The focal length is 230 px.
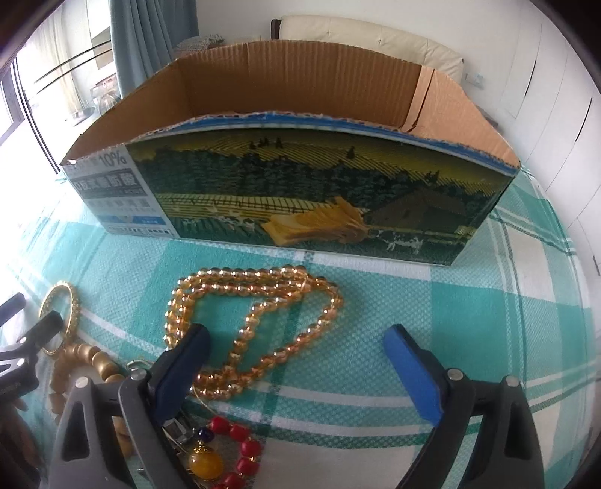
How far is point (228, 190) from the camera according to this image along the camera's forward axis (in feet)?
0.34

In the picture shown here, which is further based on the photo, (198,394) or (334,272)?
(334,272)

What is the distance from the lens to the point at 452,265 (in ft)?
0.45

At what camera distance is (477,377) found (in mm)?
96

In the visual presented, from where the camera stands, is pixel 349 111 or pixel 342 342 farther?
pixel 349 111

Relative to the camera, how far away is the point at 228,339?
0.12m

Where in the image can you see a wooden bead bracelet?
(86, 360)

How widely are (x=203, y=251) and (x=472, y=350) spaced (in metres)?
0.19

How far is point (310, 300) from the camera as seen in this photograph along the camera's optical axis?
0.416ft

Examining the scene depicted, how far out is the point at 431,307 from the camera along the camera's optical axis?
0.12 m

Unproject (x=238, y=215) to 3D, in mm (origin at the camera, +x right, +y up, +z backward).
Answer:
(-31, 24, -121)

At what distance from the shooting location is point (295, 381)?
105 millimetres

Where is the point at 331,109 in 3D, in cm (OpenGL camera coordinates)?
(3.7, 16.2, -20.9)

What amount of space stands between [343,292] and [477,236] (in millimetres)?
135

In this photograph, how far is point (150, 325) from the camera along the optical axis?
0.12m

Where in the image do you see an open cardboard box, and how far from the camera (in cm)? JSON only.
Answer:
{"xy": [300, 210], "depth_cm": 11.3}

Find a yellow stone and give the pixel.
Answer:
[206,465]

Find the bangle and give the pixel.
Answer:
(64, 316)

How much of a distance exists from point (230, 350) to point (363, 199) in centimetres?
10.0

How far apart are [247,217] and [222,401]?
0.10 metres

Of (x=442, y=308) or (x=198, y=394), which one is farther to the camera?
(x=442, y=308)
